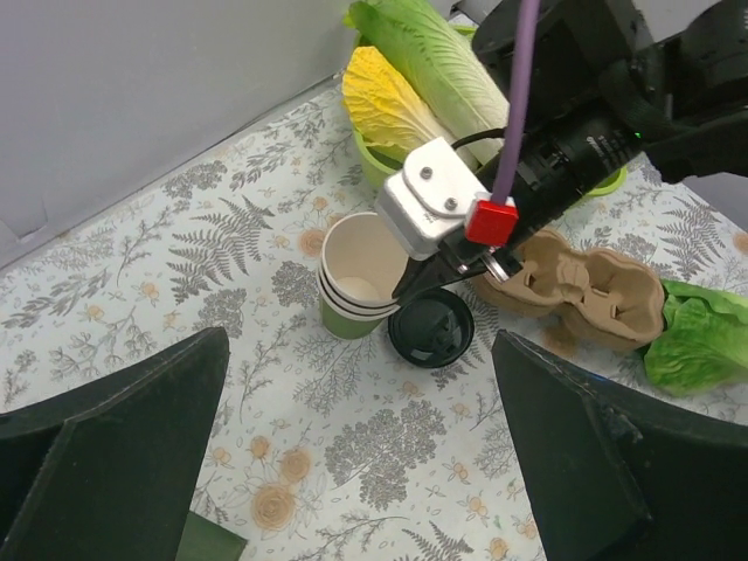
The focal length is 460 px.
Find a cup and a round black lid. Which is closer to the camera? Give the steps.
Cup: pixel (365, 260), depth ≈ 44.3 cm
Round black lid: pixel (433, 330), depth ≈ 51.2 cm
Depths: 44.3 < 51.2
Answer: cup
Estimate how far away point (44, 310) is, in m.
0.473
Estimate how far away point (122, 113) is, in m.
0.478
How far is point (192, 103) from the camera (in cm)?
53.8
